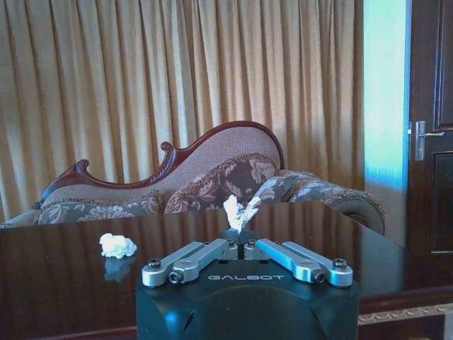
* **the wad length estimate (cm):** 6.4
* **the wad width (real) (cm):** 3.9
